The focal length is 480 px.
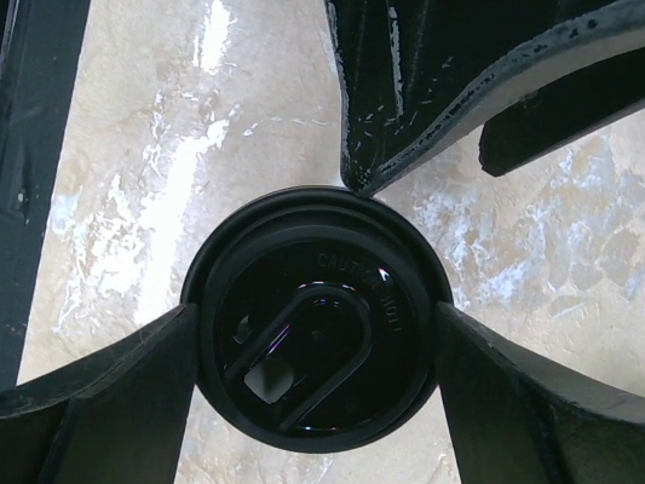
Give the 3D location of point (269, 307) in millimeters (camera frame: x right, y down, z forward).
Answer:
(-15, 19, 138)

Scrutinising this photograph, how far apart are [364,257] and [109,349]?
7.0 cm

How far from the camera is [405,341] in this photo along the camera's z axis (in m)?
0.138

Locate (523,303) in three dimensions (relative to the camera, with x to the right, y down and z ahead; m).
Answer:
(0.109, 0.033, 0.257)

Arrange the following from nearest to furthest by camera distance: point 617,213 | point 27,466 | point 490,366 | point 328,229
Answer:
point 27,466 → point 490,366 → point 328,229 → point 617,213

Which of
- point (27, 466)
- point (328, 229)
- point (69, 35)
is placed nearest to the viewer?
point (27, 466)

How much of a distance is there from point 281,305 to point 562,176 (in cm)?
18.7

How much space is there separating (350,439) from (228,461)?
0.475ft

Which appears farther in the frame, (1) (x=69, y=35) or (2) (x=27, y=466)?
(1) (x=69, y=35)

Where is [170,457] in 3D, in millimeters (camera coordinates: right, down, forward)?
(-38, 54, 117)

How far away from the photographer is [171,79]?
0.237 metres

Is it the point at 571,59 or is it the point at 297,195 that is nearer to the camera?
the point at 571,59

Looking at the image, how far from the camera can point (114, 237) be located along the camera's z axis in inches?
9.55

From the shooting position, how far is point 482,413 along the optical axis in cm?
10.3

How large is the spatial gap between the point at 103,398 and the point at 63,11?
0.733 ft

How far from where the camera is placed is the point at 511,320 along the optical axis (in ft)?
0.844

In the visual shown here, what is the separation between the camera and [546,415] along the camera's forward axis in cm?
7.4

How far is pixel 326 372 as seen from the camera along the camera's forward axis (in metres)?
0.139

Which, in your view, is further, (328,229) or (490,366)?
(328,229)

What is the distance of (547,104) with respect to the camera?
0.149 metres

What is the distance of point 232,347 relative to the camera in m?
0.138

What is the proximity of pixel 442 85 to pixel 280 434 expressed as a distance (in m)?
0.104

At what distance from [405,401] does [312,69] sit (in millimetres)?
169
